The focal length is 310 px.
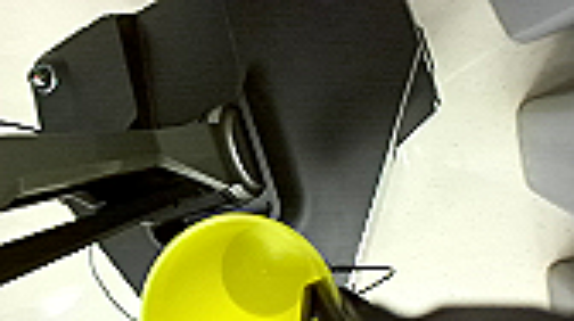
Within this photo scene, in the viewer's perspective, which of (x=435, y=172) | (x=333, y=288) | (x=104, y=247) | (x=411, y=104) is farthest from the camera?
(x=435, y=172)

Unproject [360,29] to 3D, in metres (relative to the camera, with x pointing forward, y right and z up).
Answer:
(0.400, 0.096, 0.171)

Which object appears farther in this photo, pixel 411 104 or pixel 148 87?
pixel 148 87

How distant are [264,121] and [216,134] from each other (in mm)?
95

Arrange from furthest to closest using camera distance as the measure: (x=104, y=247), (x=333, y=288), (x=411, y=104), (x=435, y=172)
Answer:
(x=435, y=172), (x=104, y=247), (x=411, y=104), (x=333, y=288)

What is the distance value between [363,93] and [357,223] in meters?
0.17

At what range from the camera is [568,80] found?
59.3 centimetres

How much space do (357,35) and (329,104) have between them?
95 mm

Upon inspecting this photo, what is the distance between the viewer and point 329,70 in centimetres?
40.7

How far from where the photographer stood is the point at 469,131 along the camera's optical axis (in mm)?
647

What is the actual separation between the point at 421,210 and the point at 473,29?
39.0cm

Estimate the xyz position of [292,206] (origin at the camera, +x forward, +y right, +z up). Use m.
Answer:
(0.414, 0.008, -0.062)

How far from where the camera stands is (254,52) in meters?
0.43

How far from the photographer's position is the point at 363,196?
0.39 m

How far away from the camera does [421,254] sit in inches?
27.98

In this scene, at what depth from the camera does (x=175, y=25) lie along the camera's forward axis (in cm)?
53.1

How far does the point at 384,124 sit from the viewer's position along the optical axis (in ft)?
1.26

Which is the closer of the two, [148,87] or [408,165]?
[148,87]

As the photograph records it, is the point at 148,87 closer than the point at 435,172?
Yes

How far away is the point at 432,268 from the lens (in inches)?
27.94

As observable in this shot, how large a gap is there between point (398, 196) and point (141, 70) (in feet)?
1.91

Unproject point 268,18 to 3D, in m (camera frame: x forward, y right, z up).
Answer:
(0.433, -0.025, 0.199)

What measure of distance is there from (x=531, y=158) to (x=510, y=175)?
74mm
